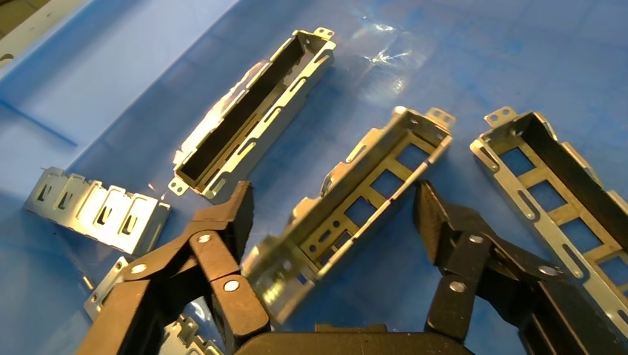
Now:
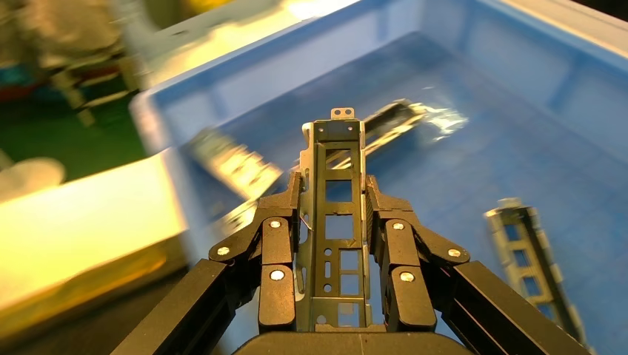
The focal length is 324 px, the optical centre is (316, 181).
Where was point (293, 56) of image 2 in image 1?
[135, 29]
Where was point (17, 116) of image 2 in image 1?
out of view
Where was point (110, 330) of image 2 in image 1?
out of view
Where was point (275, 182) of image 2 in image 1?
[154, 216]
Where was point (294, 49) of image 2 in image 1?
[131, 19]
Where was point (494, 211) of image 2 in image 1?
[481, 139]
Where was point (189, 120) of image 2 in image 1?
[17, 170]
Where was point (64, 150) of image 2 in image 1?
hidden
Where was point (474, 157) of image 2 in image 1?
[425, 74]
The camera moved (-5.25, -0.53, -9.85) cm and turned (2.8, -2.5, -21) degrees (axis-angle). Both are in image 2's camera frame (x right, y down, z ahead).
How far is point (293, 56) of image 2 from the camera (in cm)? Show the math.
Match in image 1: (135, 29)
Lens distortion: small
Corrected for the turn = (135, 29) rotated by (-2.8, 2.5, 21) degrees = (217, 1)
Parallax in x = 217 − 293 = -76 px
Pixels from centre = 217 − 316 = -99 px
Depth = (focal length × move right − pixels from centre × move ahead) ÷ parallax = (324 × (-5.25) − (-99) × (-9.85)) ÷ (-76) = (-1701 − 975.15) ÷ (-76) = -2676.15 ÷ (-76) = 35.2 cm
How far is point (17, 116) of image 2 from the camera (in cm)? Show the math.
Match in image 1: out of view, so can't triangulate
Estimated depth ≈ 180.8 cm
